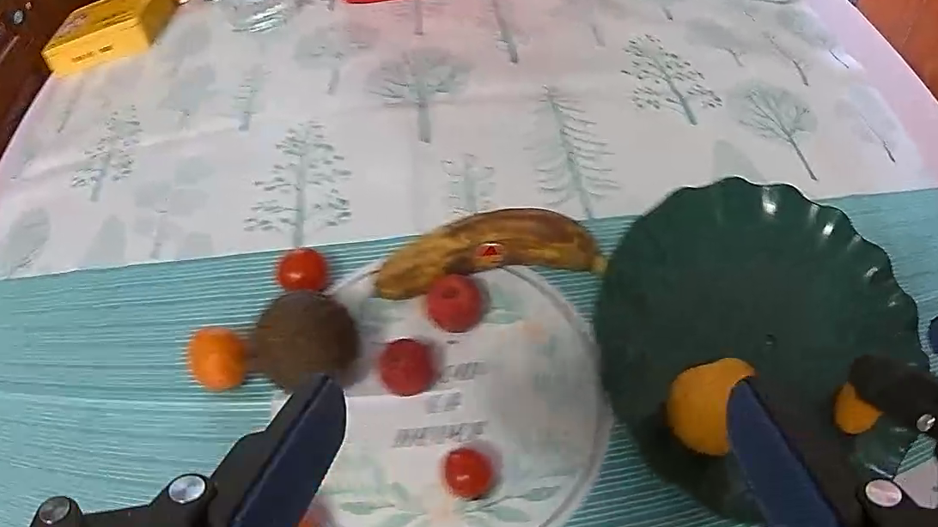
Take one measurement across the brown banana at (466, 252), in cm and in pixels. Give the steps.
True size ≈ 13.1 cm
Edge pixels: (382, 264), (589, 235)
Size in pixels = √((589 - 382)² + (264 - 235)²) = 209 px
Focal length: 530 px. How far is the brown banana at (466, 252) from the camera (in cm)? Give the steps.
Distance = focal length × true size / size in pixels = 530 × 13.1 / 209 = 33.2 cm
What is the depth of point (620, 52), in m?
0.488
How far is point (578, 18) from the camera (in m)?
0.520
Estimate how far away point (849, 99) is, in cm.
47.9
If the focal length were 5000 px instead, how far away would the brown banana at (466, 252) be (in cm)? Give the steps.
Distance = focal length × true size / size in pixels = 5000 × 13.1 / 209 = 313.4 cm
